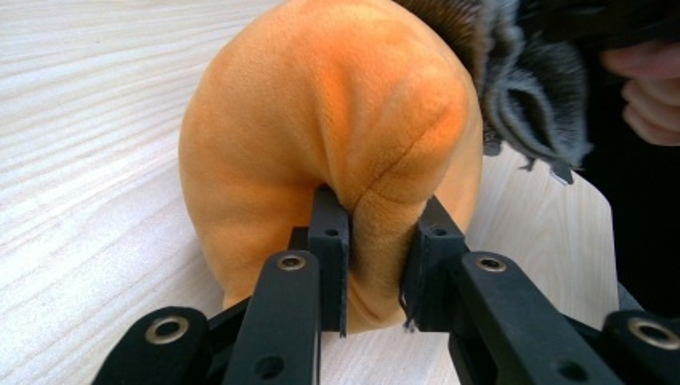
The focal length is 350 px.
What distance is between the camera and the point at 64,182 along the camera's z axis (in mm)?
155

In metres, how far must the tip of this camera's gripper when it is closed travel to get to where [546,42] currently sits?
0.104

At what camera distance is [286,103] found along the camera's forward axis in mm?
81

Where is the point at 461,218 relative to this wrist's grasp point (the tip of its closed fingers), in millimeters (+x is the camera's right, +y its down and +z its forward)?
(34, 2, 11)

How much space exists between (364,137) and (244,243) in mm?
53

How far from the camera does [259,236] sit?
0.339ft

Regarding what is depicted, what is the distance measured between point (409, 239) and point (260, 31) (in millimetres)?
61

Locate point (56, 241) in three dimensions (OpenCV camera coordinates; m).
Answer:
(-0.114, 0.020, 0.139)

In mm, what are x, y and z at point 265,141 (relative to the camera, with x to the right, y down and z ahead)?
(-19, -13, 88)

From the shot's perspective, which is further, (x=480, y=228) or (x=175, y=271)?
(x=480, y=228)

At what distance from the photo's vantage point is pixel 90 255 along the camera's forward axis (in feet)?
0.459

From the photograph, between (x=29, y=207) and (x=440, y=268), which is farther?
(x=29, y=207)

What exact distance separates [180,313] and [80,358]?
0.090 metres

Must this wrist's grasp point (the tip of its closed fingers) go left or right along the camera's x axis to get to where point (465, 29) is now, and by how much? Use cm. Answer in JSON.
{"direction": "right", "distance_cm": 4.0}

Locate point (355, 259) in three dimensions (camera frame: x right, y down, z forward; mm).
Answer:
(4, 17, 90)

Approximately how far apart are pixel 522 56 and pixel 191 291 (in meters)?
0.176

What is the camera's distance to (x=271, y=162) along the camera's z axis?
0.091m

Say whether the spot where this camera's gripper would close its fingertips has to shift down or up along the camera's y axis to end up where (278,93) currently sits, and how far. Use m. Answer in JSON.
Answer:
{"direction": "up", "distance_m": 0.030}

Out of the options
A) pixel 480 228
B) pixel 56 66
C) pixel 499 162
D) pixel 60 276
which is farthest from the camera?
pixel 499 162

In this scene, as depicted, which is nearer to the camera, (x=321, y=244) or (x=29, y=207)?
(x=321, y=244)

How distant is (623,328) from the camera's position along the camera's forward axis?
0.057m

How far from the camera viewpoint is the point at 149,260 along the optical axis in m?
0.148

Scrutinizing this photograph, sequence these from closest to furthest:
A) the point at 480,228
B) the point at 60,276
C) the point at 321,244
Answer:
the point at 321,244 → the point at 60,276 → the point at 480,228

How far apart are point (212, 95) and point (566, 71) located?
0.156m

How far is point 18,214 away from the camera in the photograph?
14.0 centimetres

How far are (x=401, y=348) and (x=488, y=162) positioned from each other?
0.214m

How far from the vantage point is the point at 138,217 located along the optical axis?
159mm
